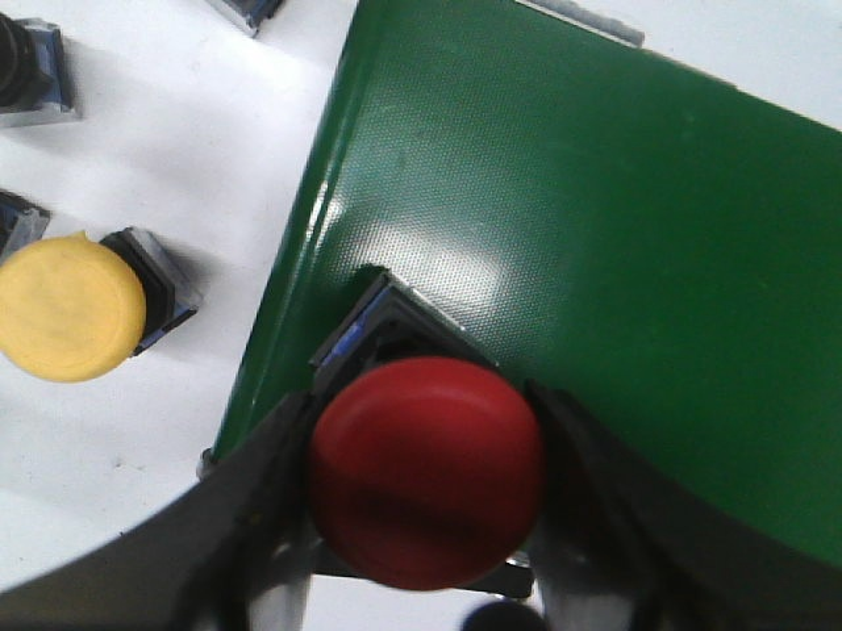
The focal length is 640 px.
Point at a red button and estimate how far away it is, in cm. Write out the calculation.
Pixel: (426, 472)
Edge pixels: (309, 473), (542, 473)
Span in the image = 542 − 309 = 233 px
True span ≈ 3.8 cm
Distance = focal length × true span ÷ span in the image = 640 × 3.8 ÷ 233 = 10.4 cm
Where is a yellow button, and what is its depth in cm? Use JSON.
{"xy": [69, 306], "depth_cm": 16.9}
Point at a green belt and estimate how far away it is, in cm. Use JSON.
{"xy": [619, 237], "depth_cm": 19.0}
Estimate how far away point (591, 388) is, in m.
0.193
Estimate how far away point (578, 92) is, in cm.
18.5
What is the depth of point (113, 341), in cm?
17.1
